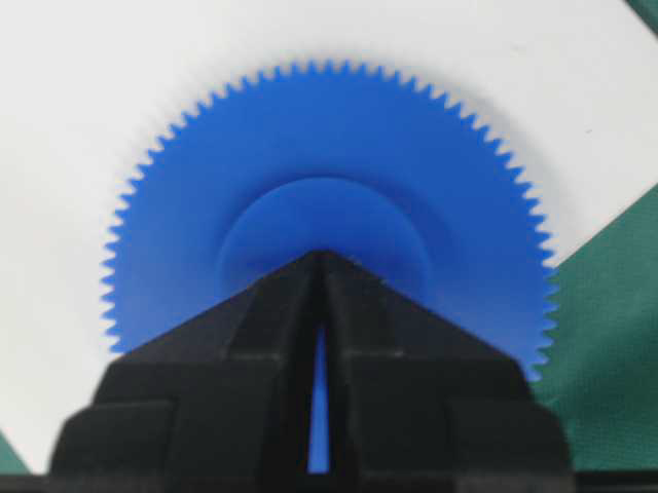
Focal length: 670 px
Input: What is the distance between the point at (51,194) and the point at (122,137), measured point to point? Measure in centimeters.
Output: distance from the point at (51,194) to the point at (122,137) is roughly 2.6 cm
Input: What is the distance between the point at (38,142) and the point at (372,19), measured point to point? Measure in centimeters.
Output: distance from the point at (38,142) to the point at (372,19) is roughly 9.6 cm
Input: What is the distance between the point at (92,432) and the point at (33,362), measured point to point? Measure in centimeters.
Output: distance from the point at (92,432) to the point at (33,362) is roughly 13.4 cm
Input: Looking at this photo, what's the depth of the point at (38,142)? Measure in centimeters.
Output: The point at (38,142) lies at roughly 18.3 cm from the camera.
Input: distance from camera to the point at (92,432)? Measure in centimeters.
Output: Relative to the camera, the point at (92,432) sits at a depth of 7.0 cm.
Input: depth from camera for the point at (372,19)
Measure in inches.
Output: Along the camera's viewing axis, the point at (372,19) is 6.7 in out.
